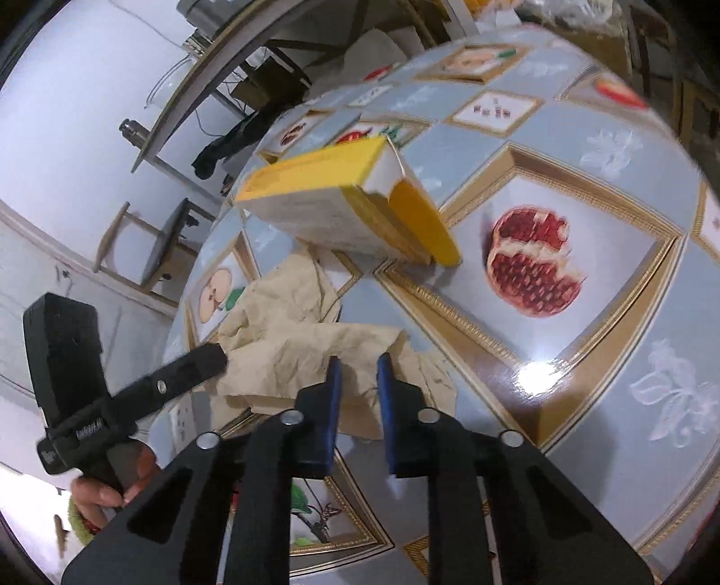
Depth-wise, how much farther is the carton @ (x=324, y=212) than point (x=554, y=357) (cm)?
The carton @ (x=324, y=212) is 3.9 cm farther back.
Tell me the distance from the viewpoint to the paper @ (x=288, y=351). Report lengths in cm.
About 13.4 cm.
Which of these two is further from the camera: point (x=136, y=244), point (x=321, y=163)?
Point (x=136, y=244) is the more distant one.
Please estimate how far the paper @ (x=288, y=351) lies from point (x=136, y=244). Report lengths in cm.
Somewhere around 153.3 cm.
